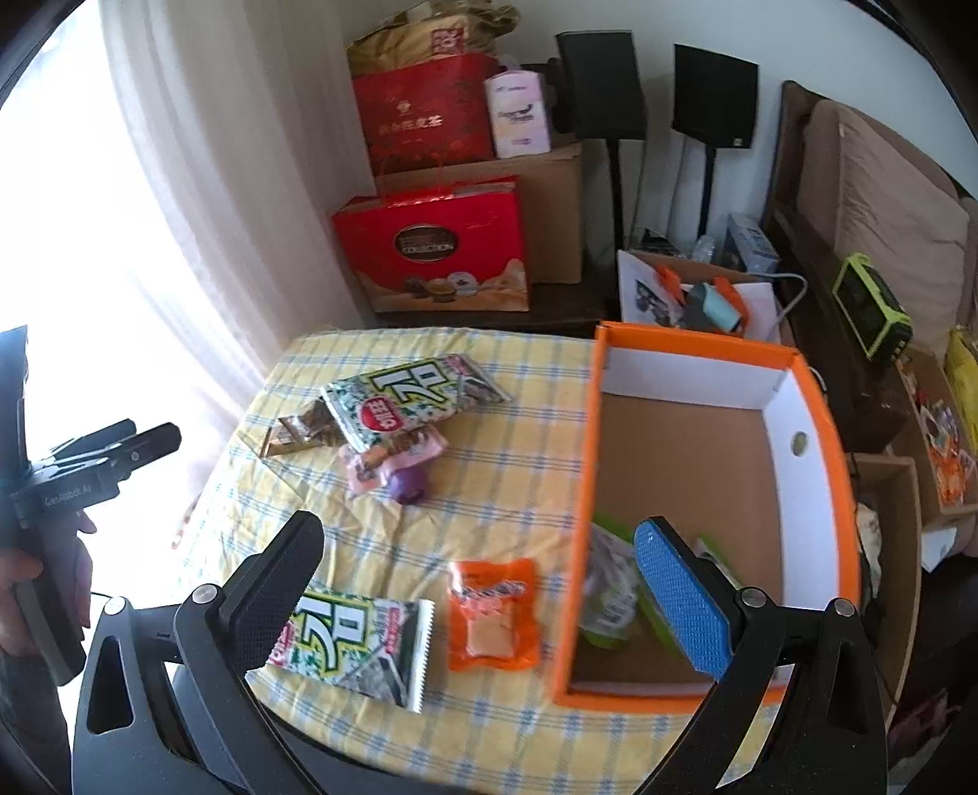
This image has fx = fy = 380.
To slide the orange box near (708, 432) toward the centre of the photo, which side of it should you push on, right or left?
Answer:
Right
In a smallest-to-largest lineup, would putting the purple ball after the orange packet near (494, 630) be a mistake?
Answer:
Yes
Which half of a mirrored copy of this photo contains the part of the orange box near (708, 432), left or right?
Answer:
Left
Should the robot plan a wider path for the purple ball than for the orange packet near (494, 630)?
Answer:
No
